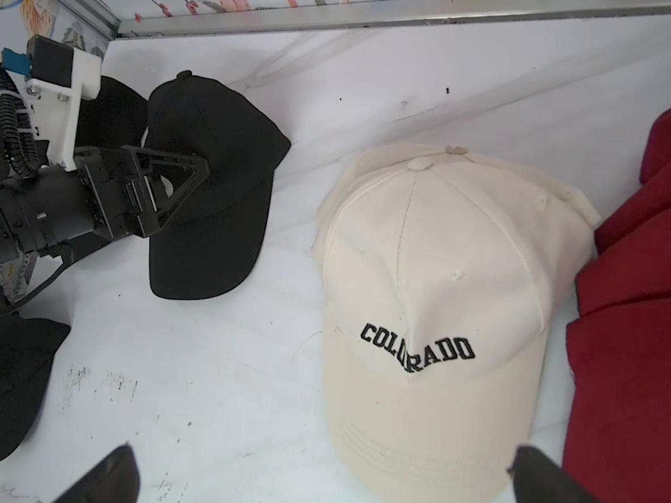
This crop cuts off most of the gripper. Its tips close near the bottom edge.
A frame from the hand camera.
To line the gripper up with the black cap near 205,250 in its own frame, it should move 12.7 cm to the left and 8.9 cm down.
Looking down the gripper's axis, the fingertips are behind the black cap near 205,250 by 29.9 cm.
